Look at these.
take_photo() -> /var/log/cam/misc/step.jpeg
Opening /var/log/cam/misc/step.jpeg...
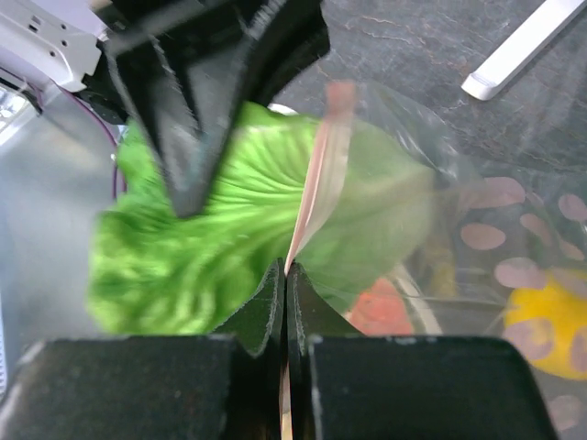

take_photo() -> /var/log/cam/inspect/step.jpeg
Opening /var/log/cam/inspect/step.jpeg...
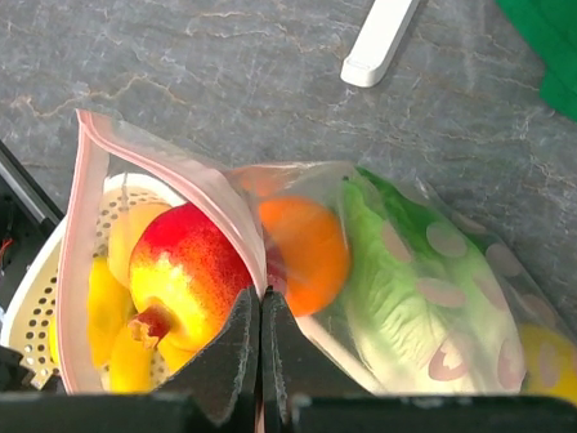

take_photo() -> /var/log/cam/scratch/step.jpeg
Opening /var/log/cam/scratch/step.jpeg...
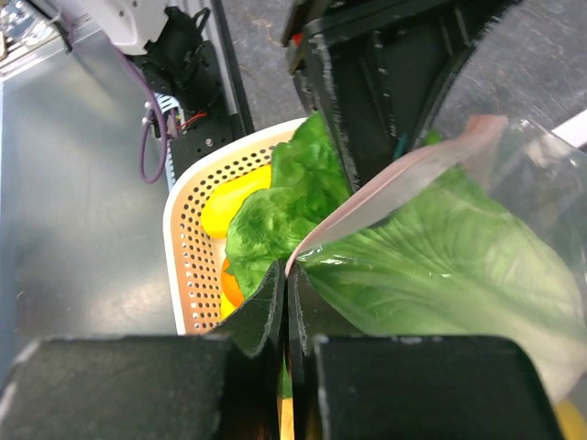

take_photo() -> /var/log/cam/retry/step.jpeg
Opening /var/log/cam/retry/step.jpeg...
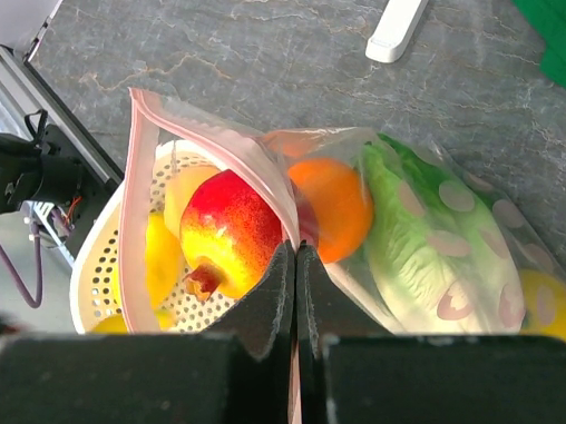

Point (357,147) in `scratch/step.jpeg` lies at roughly 153 mm from the camera.
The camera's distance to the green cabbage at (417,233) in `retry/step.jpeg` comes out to 264 mm.
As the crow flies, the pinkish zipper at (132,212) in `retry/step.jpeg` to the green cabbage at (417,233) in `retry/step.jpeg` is 164 mm.
